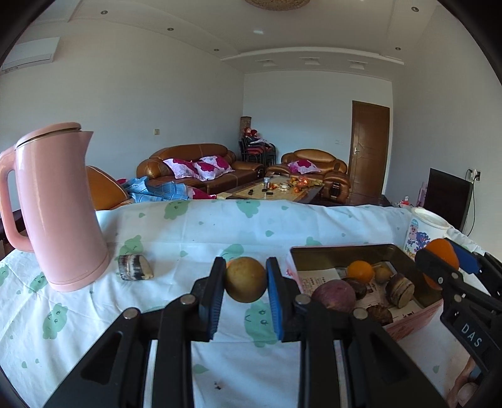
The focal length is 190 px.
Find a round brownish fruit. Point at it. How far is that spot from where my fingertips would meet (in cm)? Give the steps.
Where the fingertips would meet: at (245, 264), depth ≈ 13.1 cm
Round brownish fruit: at (246, 279), depth ≈ 10.1 cm
Forward = object depth - fingertip depth = 10.1 - 13.1 = -3.0 cm
Right of the fingertips ≈ 0.1 cm
Down from the fingertips ≈ 0.1 cm
Distance = √(forward² + right² + down²) = √((-3.0)² + 0.1² + 0.1²) = 3.0 cm
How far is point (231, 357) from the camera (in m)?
0.144
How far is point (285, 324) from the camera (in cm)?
6.8
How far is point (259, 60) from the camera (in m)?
3.135
